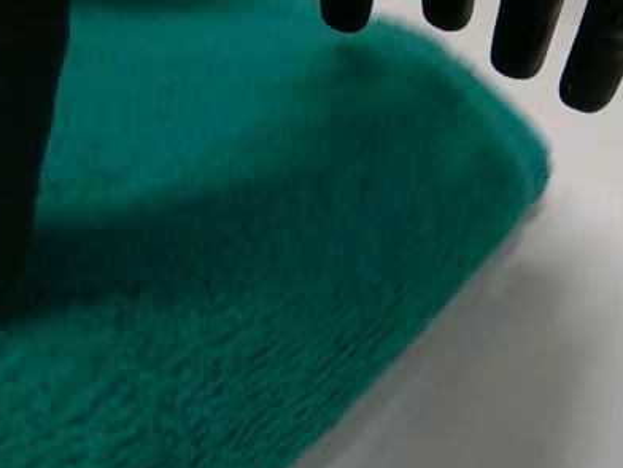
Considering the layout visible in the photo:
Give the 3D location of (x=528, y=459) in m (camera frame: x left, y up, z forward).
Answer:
(-0.050, -0.052, 0.141)

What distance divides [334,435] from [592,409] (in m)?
0.069

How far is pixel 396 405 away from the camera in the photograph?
148mm

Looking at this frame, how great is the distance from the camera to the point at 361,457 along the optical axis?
13.5 centimetres

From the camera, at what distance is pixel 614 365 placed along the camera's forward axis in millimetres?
170

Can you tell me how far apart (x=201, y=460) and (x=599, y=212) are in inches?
7.29

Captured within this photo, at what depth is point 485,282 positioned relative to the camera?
0.628 feet

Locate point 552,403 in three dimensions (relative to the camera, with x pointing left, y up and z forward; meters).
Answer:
(-0.061, -0.043, 0.155)

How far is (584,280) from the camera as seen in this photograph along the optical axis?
0.200 metres

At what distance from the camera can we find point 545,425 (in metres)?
0.149

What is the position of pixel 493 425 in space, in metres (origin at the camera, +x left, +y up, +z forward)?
(-0.043, -0.046, 0.147)

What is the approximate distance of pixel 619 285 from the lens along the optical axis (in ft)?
0.659

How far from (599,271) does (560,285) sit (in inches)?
0.80

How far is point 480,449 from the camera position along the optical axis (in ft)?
0.463

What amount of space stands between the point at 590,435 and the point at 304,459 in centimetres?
7.2

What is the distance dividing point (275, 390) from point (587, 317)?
105 millimetres

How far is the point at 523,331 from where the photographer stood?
0.176m
